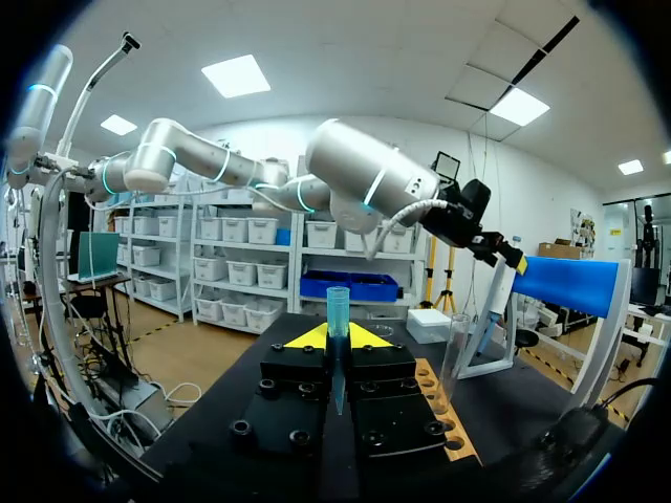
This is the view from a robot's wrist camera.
Measured from the camera, pixel column 207, row 270 is 1.96 meters away.
Measured from the camera, pixel column 368, row 315 is 2.07 meters away.
Measured from the camera, pixel column 461, row 319 is 0.18 meters away.
Measured from the camera, pixel column 158, row 276 is 2.40 meters away.
